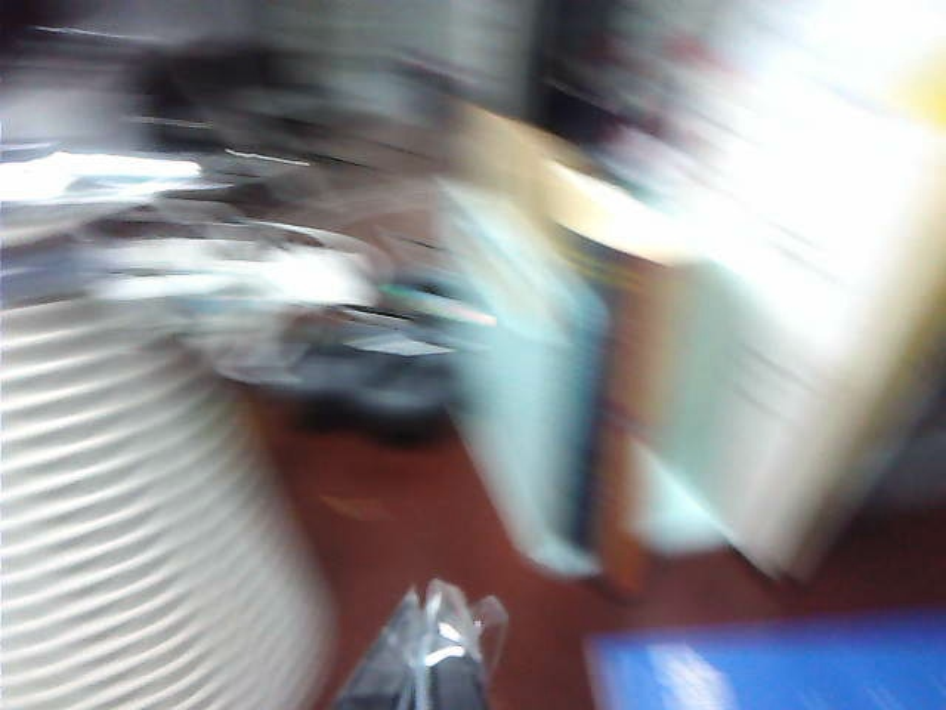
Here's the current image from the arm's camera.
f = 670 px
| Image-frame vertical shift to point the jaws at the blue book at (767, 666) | Down |
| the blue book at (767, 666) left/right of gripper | Right |
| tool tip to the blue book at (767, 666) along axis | 16 cm |
